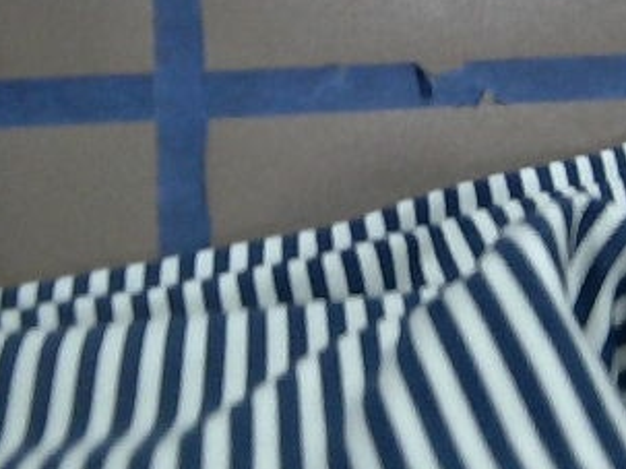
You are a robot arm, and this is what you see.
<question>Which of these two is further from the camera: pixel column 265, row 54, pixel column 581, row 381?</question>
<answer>Pixel column 265, row 54</answer>
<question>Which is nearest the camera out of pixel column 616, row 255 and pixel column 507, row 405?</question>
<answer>Pixel column 507, row 405</answer>
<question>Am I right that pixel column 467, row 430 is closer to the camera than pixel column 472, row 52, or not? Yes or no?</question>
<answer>Yes</answer>
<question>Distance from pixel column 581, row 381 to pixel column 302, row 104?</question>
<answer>9 cm</answer>
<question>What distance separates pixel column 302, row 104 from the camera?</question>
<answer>19 cm</answer>
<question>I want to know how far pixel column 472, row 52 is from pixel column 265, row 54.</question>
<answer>4 cm</answer>
